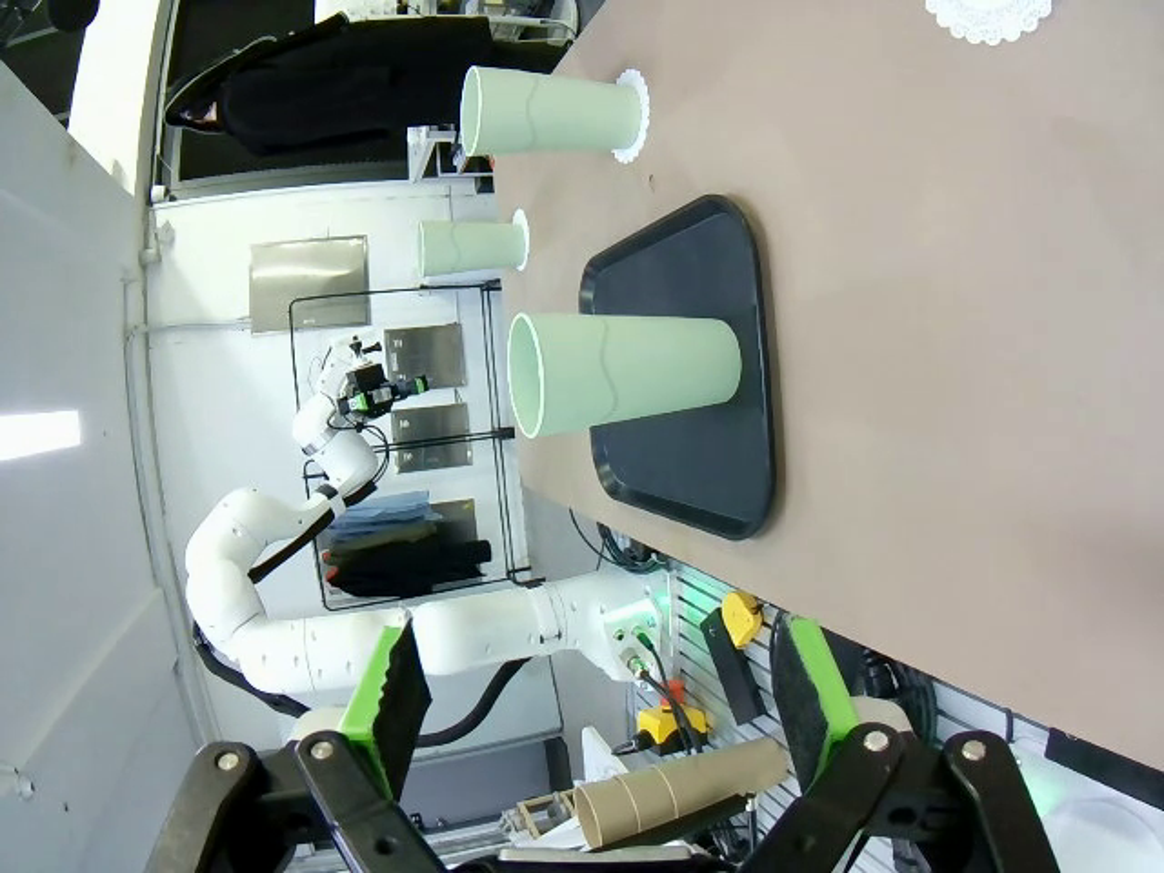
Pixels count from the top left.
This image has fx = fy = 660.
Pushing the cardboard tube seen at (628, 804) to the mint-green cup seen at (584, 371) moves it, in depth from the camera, closer
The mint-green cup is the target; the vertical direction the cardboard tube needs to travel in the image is up.
